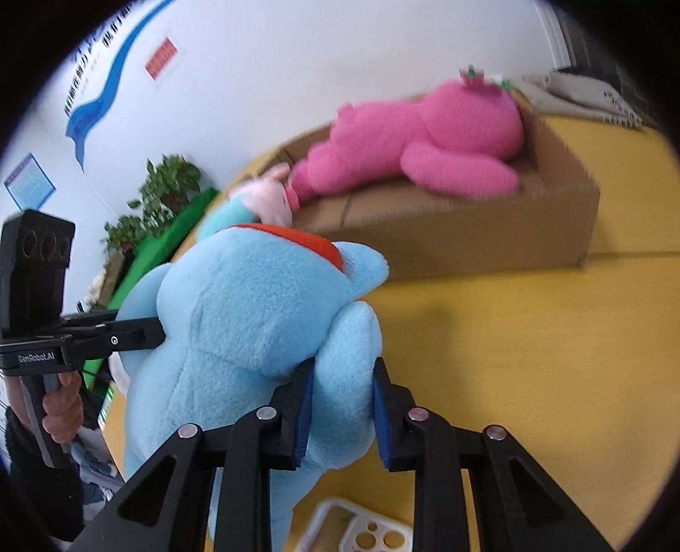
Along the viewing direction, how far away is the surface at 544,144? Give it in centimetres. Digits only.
17.6
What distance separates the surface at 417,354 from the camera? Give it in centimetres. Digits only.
17.2
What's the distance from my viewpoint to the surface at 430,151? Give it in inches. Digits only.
9.7
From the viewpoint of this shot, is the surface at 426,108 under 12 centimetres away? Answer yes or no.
no
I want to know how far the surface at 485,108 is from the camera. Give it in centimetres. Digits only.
20.1
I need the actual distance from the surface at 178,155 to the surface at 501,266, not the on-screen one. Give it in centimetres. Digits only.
148.9
